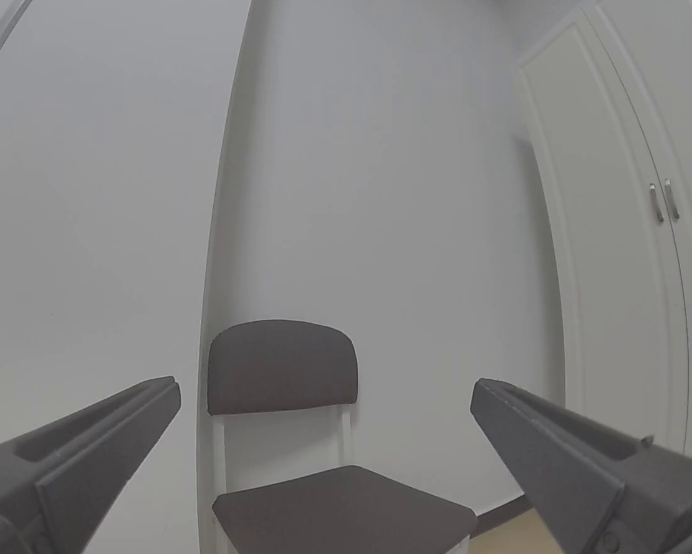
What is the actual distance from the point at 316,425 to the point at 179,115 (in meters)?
0.812

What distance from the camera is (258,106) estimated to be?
2.929ft

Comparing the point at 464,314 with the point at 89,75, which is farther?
the point at 464,314

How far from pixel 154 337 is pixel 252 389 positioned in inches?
10.07

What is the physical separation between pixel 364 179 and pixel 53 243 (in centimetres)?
84.7

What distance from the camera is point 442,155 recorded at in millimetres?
1139

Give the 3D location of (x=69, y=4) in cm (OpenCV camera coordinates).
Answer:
(-69.0, -65.3, 44.2)

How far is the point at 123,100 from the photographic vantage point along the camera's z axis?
494 mm

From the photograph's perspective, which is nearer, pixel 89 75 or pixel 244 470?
pixel 89 75

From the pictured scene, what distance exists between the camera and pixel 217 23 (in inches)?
23.19

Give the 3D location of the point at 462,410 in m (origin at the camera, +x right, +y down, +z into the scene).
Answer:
(0.387, 0.449, 1.023)

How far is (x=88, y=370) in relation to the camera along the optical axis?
16.99 inches

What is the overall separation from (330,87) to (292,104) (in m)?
0.173

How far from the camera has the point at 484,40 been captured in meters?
1.439

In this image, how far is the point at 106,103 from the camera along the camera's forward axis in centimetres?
48.0

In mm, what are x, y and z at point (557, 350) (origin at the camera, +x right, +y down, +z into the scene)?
(893, 336, 1243)

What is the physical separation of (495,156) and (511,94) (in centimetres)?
50.0

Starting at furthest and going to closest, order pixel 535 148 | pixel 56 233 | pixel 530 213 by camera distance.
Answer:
pixel 530 213, pixel 535 148, pixel 56 233

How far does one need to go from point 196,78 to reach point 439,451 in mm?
1231

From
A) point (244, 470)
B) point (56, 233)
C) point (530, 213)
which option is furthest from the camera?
point (530, 213)

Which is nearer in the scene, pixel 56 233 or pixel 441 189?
pixel 56 233

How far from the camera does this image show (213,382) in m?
0.622

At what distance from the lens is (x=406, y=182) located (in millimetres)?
1056
